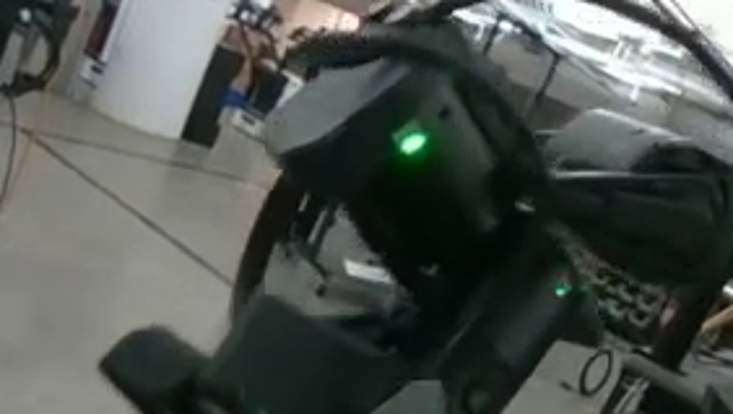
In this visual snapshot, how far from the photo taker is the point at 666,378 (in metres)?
1.047

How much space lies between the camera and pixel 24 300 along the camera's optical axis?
295.5cm

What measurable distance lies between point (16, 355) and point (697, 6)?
401.3 centimetres

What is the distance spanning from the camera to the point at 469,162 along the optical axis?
27.9 centimetres

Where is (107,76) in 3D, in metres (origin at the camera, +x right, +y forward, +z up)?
(-1.523, 5.457, 0.771)

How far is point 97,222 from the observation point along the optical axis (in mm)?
4008

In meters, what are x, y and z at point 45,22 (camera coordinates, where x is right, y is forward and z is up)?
(-1.017, 2.968, 0.590)

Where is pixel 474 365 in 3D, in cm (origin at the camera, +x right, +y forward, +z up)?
(3.7, 28.0, -5.4)

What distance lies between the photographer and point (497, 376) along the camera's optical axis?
28.5 cm

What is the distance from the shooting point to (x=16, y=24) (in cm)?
301.1

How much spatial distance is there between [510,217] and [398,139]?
55mm

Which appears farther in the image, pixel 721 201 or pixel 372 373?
pixel 721 201

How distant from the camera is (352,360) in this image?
0.237 metres

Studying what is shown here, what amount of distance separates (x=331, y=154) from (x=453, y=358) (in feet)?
0.252

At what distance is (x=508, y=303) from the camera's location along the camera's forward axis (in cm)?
28.9

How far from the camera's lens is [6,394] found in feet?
7.708

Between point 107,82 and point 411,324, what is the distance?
214.78 inches

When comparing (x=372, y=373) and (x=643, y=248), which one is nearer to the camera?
(x=372, y=373)

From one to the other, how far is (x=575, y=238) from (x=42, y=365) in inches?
99.56

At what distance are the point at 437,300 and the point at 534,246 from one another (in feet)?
0.131
